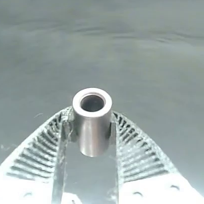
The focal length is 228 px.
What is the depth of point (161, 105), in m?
0.322
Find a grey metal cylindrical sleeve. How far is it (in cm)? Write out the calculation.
Position in the image: (92, 123)
Endpoints: (73, 121), (111, 122)
Apparent span = √((111 − 73)² + (122 − 121)²) = 38 px
Real span ≈ 1.9 cm
Depth = focal length × real span / apparent span = 228 × 1.9 / 38 = 11.4 cm
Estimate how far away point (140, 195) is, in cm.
7.6
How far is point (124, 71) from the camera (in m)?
0.317
